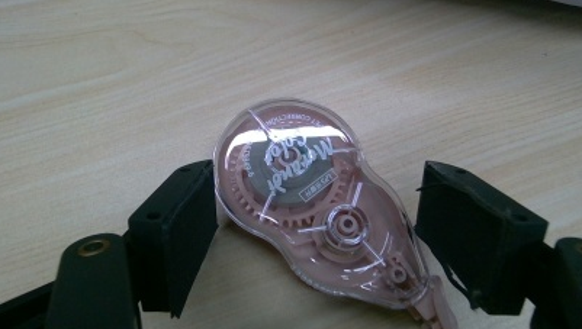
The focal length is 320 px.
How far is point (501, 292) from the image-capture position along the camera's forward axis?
0.067 metres

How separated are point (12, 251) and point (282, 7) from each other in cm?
14.8

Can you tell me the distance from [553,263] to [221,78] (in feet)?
0.408

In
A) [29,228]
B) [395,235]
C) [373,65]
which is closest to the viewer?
[395,235]

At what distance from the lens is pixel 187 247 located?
73 millimetres

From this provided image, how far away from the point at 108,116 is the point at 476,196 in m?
0.132

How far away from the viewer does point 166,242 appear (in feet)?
0.208

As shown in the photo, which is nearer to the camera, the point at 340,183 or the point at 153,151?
the point at 340,183

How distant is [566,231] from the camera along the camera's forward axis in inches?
4.28

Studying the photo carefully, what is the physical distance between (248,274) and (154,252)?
1.73 inches

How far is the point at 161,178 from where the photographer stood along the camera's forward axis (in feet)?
0.379

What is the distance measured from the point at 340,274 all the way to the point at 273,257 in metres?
0.024

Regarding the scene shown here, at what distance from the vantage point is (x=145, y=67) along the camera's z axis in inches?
5.47

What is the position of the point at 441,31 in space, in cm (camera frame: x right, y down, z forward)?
(7.2, -6.4, 15.0)

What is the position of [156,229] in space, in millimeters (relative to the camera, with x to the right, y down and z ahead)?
(-27, 13, 63)

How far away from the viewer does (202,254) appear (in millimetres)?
85

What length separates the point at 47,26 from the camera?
0.150 metres

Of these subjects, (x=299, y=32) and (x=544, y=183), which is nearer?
(x=544, y=183)

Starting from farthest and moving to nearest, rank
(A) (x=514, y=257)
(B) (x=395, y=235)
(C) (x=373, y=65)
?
(C) (x=373, y=65) → (B) (x=395, y=235) → (A) (x=514, y=257)

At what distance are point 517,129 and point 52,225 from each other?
17.8 cm

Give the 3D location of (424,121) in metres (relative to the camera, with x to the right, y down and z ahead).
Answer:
(0.054, -0.018, 0.128)

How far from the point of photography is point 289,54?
0.143m

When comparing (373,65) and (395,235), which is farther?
(373,65)
